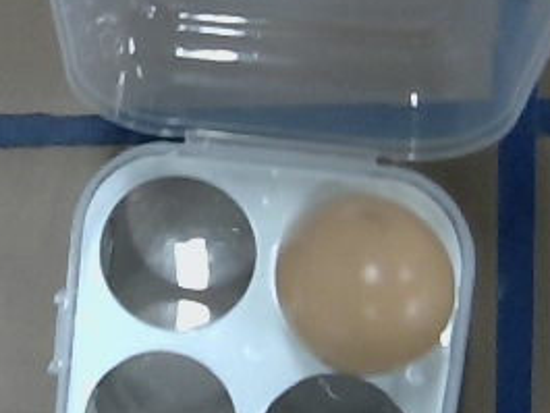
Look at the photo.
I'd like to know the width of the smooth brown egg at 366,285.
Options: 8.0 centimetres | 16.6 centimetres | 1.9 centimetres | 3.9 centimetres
3.9 centimetres
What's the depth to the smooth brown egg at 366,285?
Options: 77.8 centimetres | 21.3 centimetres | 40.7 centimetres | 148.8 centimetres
21.3 centimetres
